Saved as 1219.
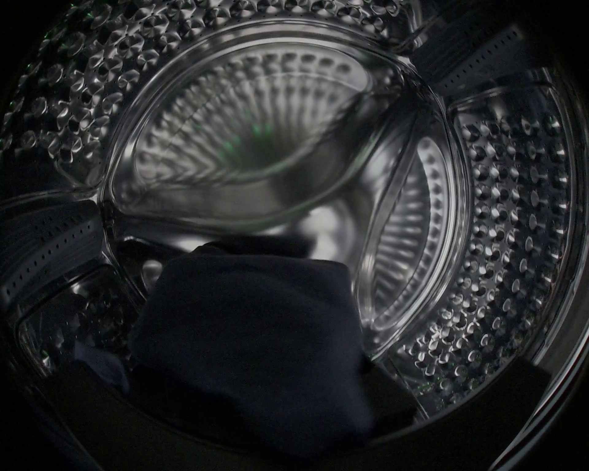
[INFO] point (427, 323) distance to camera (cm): 18.7
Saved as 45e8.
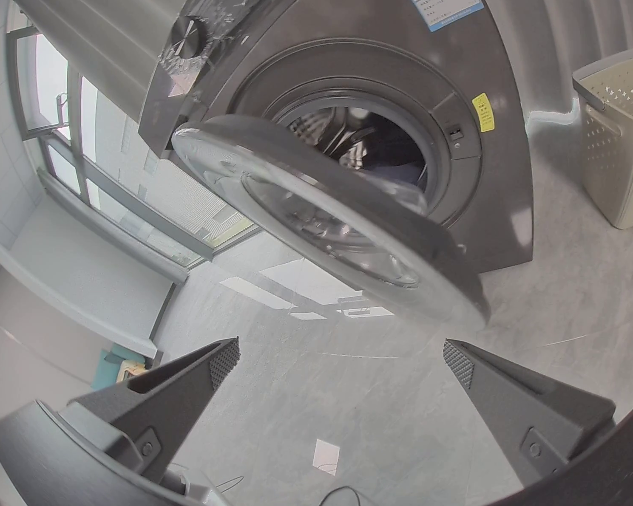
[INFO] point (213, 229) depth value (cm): 221.5
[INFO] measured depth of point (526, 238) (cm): 35.3
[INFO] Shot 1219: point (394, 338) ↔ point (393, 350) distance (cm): 2.1
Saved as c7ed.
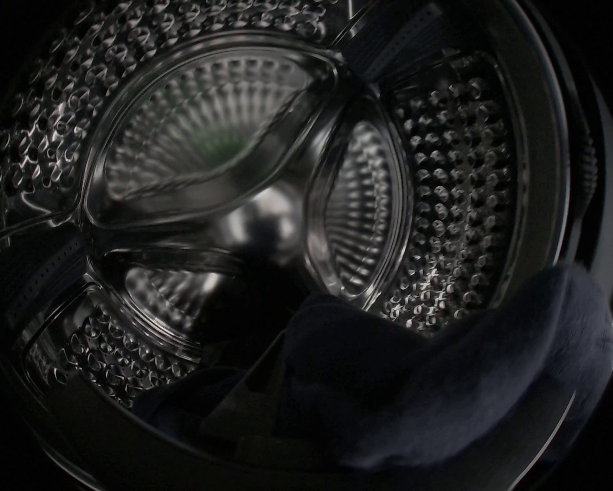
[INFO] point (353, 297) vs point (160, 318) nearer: point (160, 318)
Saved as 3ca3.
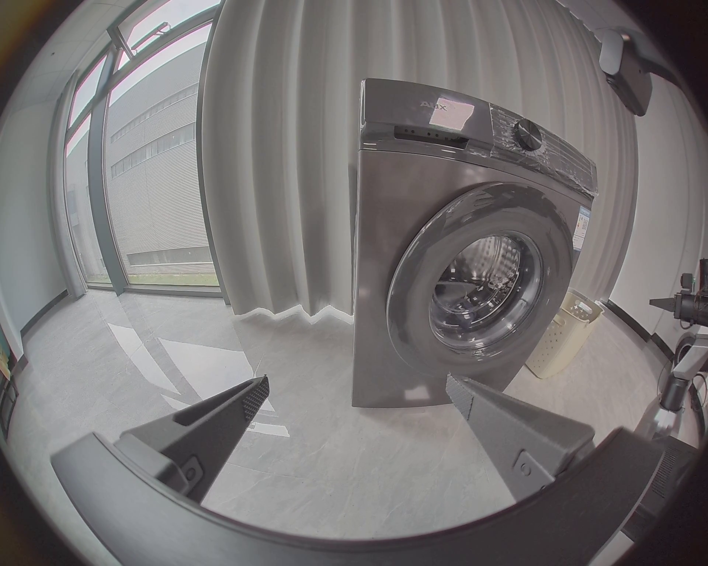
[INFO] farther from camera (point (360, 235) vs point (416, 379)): point (416, 379)
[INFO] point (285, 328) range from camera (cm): 93.8
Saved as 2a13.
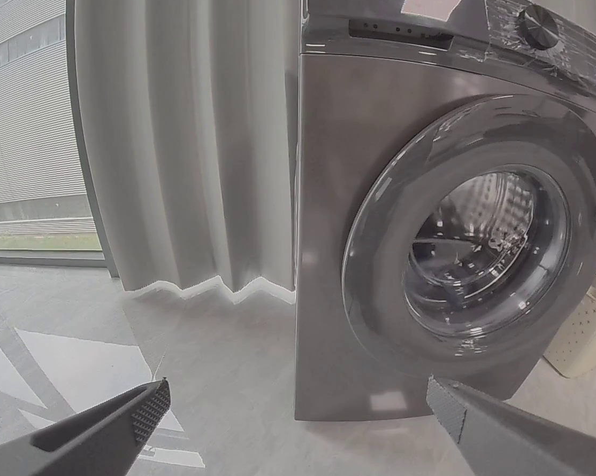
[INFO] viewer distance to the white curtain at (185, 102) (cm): 76.3
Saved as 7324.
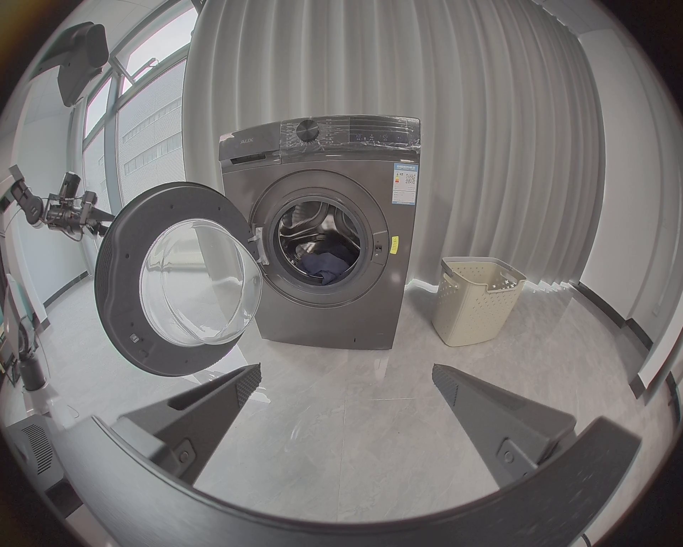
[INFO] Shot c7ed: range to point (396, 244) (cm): 27.1
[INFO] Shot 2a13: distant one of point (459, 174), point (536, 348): point (536, 348)
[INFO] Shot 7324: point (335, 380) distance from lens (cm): 63.3
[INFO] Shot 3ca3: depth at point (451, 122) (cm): 21.3
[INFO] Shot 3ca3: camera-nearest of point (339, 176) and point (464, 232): point (464, 232)
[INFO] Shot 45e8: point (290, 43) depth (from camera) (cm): 18.7
